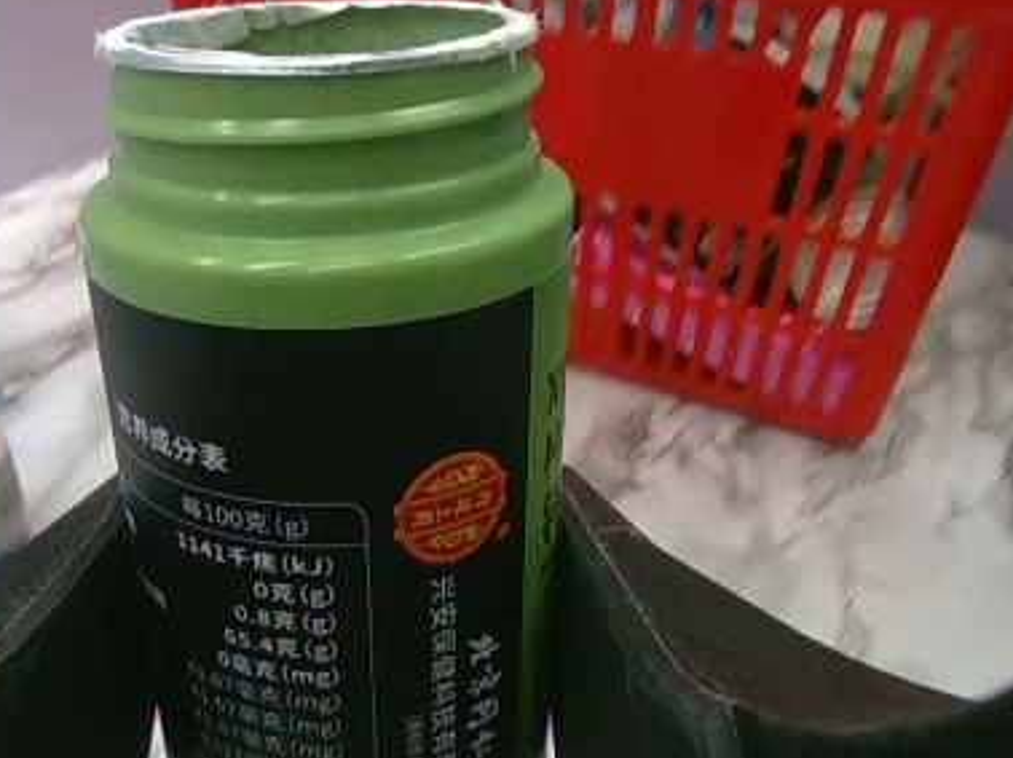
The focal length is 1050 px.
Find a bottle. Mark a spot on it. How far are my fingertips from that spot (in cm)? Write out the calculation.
Where the fingertips would meet: pixel (356, 496), depth ~ 14.9 cm
Bottle: pixel (330, 210), depth ~ 8.8 cm
Forward = object depth - fingertip depth = 8.8 - 14.9 = -6.1 cm
Right of the fingertips ~ 0.0 cm
Down from the fingertips ~ -3.2 cm
Straight-line distance = sqrt(forward**2 + right**2 + down**2) = sqrt((-6.1)**2 + 0.0**2 + (-3.2)**2) = 6.9 cm
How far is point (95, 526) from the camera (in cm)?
11.7
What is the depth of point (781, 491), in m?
0.480
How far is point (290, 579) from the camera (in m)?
0.100
